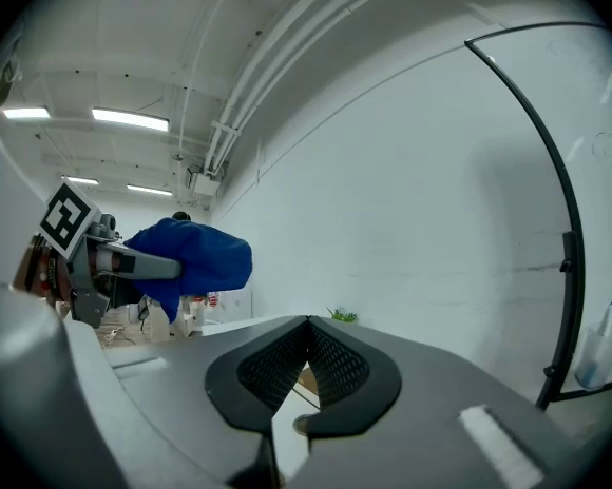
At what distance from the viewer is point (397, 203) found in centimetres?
61.3

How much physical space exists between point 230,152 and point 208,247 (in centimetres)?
388.3

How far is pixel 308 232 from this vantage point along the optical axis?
3.424ft

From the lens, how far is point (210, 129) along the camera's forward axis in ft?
7.729

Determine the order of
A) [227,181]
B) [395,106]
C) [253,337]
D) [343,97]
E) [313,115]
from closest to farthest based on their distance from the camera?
[253,337], [395,106], [343,97], [313,115], [227,181]

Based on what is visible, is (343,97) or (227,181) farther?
(227,181)

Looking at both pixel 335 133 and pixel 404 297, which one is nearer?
pixel 404 297

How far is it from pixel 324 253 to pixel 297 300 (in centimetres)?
41.8

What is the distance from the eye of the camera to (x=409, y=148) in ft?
1.837

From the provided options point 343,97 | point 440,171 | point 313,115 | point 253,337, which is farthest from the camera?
point 313,115

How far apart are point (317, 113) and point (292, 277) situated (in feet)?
4.332

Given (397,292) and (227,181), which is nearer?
(397,292)

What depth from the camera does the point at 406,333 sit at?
53.4 centimetres

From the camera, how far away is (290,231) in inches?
47.19

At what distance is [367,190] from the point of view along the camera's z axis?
728 millimetres

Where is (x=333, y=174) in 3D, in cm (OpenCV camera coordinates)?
(16.8, -42.5, 90.5)

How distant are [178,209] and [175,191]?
92.8 cm

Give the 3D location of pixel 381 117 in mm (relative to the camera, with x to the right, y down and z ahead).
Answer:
(400, -678, 659)

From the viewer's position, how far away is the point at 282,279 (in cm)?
124.4

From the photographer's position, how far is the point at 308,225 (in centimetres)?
104.9

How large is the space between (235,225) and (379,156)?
7.274 feet

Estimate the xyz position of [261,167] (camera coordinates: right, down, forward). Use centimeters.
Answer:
(-55.0, -94.0, 178.6)

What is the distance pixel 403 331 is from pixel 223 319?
170.3 cm
